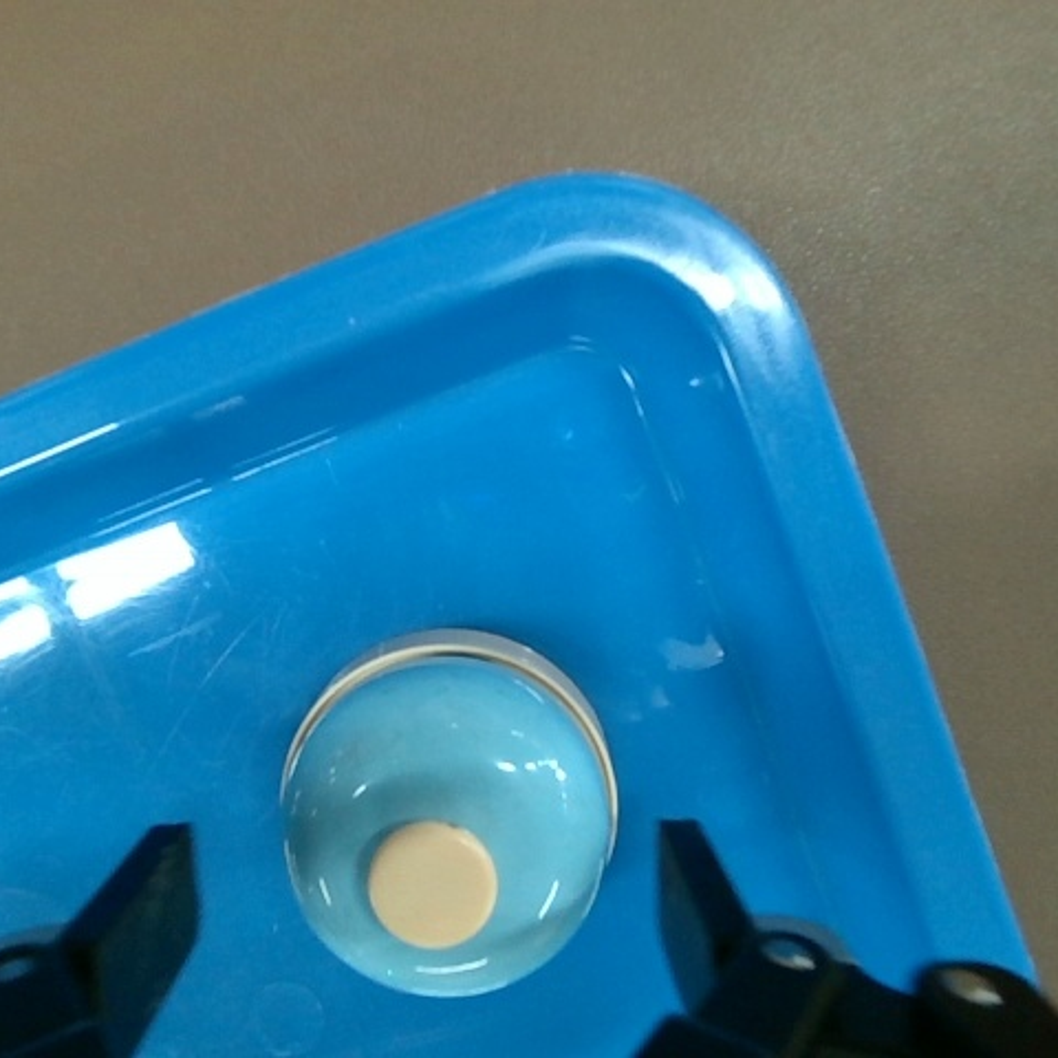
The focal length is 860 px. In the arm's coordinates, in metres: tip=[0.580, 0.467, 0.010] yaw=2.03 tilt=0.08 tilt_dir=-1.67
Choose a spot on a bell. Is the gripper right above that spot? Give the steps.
Bell: at (450, 851)
Where the gripper would land: (425, 842)
Gap right in the picture: about 0.008 m
Gap up in the picture: about 0.013 m
Picture right, in the arm's axes = (cos(yaw), sin(yaw)) = (cos(2.03), sin(2.03)) = (-0.443, 0.896)
Picture up, in the arm's axes = (-sin(yaw), cos(yaw)) = (-0.896, -0.443)
Move = gap right * picture right + gap up * picture up = 0.008 * (-0.443, 0.896) + 0.013 * (-0.896, -0.443) = (-0.015, 0.001) m
Goal = tip + move = (0.580, 0.467) + (-0.015, 0.001) = (0.565, 0.468) m
Distance to move = sqrt((-0.015)^2 + 0.001^2) = 0.015 m
Lined up (within 0.02 m)? 0.015 < 0.02, so yes
